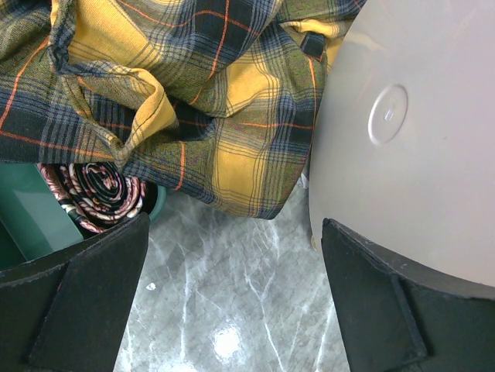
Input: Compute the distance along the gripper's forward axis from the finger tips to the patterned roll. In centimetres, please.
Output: I'd say 5.5 cm.
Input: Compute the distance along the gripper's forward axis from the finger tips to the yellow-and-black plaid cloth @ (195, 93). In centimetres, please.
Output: I'd say 9.7 cm.
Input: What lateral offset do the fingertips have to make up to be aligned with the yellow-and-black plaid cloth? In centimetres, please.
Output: Looks like 3.0 cm to the left.
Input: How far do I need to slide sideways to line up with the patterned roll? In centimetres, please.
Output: Should be 10.6 cm to the left.
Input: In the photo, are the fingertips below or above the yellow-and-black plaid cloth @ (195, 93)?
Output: In the photo, the fingertips are below the yellow-and-black plaid cloth @ (195, 93).
